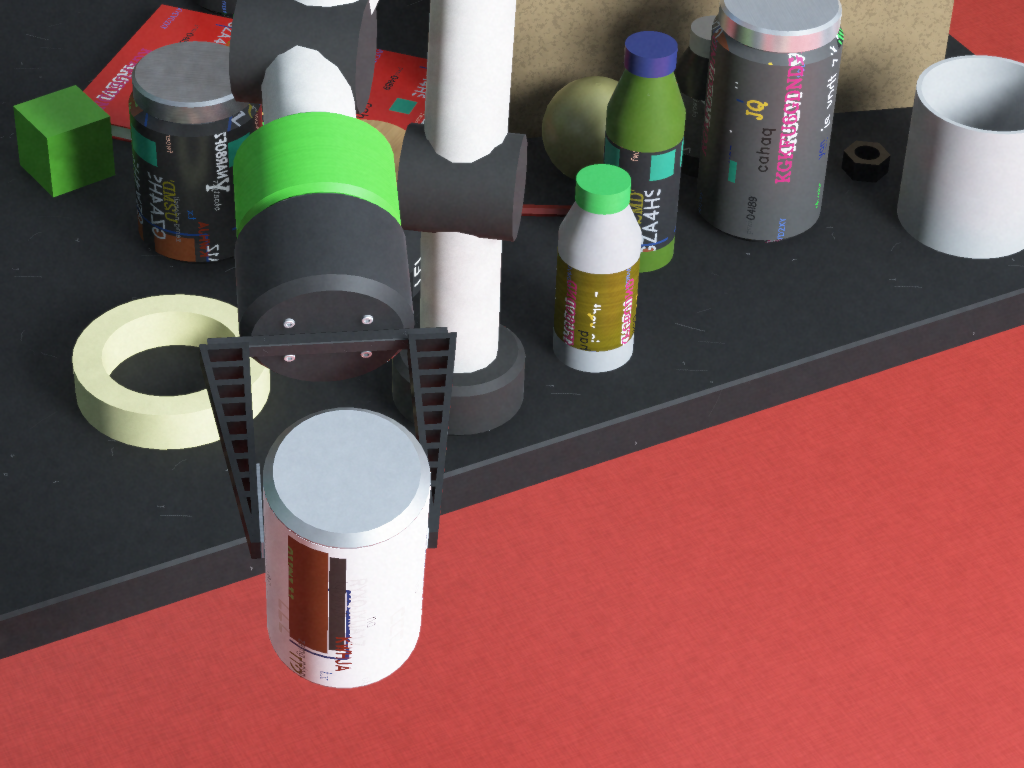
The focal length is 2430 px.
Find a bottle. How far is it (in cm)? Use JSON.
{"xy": [597, 273], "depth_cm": 133.9}
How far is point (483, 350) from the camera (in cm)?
131.8
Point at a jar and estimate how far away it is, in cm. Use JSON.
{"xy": [187, 150], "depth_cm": 139.3}
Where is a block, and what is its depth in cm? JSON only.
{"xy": [64, 140], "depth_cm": 148.2}
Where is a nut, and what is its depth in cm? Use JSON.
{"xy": [865, 161], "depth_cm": 153.4}
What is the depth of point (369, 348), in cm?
106.7
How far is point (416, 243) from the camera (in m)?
1.401
